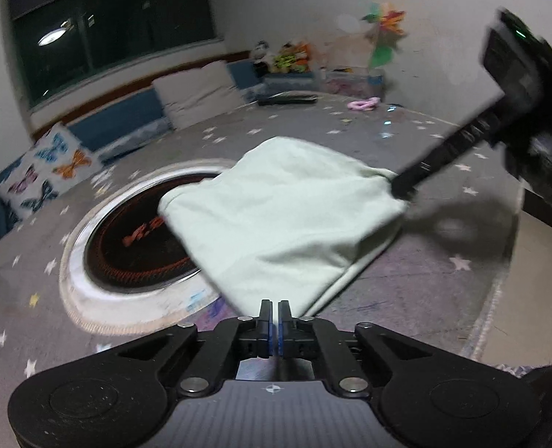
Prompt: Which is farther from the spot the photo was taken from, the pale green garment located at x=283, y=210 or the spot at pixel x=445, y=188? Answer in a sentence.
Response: The spot at pixel x=445, y=188 is farther.

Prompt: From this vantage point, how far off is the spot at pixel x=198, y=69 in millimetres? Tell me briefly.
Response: 1682 mm or so.

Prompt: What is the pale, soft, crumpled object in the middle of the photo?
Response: It is a piece of cloth that looks like a garment.

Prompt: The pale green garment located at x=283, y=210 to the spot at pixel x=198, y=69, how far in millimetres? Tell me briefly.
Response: Estimated: 1894 mm.

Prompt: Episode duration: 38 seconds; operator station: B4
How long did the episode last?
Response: 38 seconds

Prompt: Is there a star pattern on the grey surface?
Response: Yes, the grey surface has a pattern of stars.

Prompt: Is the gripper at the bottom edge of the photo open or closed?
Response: It is closed or very nearly closed, with its two fingertips close together.

